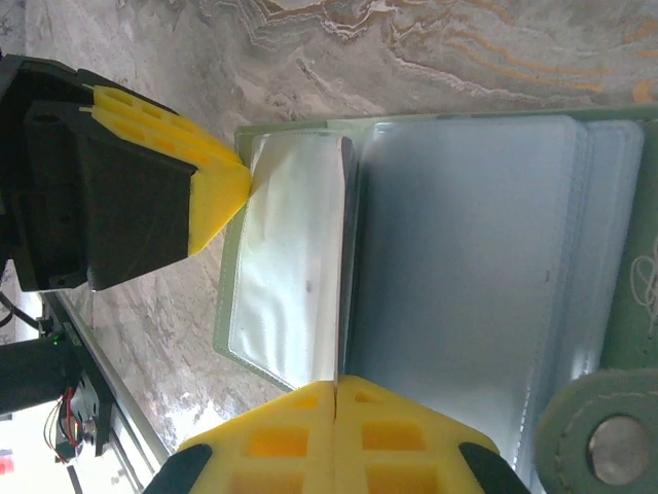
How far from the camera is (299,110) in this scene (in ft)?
0.51

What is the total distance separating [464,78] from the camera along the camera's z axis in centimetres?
10.9

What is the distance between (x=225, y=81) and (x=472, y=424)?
17.3 cm

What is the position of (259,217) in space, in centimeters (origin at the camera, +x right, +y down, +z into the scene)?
(-2.8, -1.2, 16.2)

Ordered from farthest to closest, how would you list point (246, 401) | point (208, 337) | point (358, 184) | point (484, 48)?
point (208, 337), point (246, 401), point (358, 184), point (484, 48)

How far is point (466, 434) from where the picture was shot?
6.6 cm

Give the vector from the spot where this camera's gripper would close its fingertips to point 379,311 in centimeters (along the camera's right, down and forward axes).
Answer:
(1.4, -1.6, 3.2)

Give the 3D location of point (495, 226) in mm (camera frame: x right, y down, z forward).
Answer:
(41, -5, 99)

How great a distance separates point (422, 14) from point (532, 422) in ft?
0.37

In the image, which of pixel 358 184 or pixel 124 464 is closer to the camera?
pixel 358 184

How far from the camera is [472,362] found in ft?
0.34

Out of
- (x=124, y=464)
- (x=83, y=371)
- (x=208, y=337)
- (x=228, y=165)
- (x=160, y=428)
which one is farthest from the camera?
(x=83, y=371)

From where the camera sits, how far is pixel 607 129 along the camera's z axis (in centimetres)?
8.5

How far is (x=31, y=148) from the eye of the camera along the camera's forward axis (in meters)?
0.11

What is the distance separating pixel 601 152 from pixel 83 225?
0.15 metres

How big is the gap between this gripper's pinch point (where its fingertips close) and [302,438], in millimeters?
23

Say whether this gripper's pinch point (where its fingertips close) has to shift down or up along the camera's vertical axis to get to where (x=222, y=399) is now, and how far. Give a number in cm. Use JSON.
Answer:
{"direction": "down", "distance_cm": 4.3}

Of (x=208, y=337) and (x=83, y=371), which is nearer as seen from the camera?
(x=208, y=337)

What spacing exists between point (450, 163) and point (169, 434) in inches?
9.75

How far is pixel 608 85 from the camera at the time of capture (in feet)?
0.28

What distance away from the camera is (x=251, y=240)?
165 millimetres

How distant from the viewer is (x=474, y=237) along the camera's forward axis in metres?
0.10

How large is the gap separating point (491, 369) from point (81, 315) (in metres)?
0.40

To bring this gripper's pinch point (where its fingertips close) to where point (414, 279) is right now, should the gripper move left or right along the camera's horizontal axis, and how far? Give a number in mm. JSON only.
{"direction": "right", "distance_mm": 23}

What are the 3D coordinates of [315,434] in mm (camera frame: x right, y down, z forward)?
(-3, 32, 68)

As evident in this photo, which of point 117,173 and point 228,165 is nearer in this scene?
point 117,173
